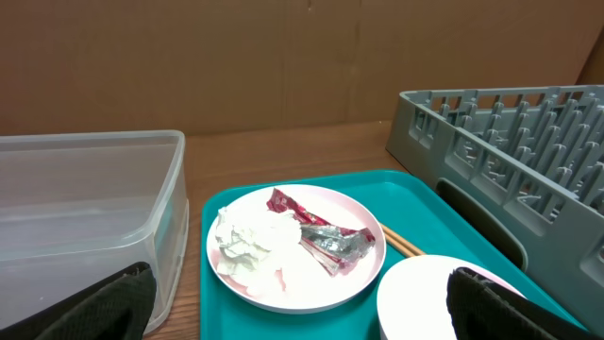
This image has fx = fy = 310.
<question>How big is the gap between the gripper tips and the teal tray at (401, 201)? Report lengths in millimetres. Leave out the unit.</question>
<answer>353</answer>
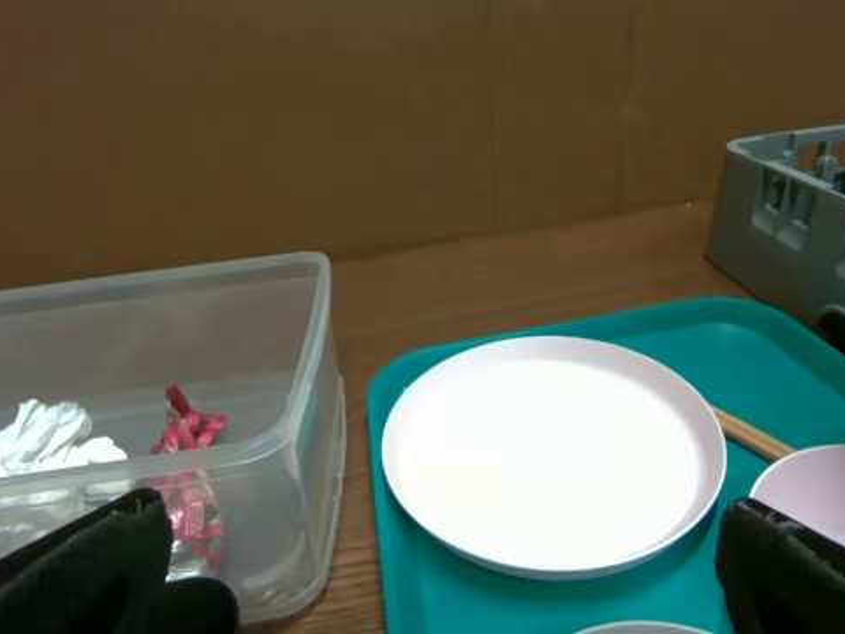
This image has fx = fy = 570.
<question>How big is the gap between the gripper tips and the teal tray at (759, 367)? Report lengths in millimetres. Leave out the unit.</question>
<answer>358</answer>
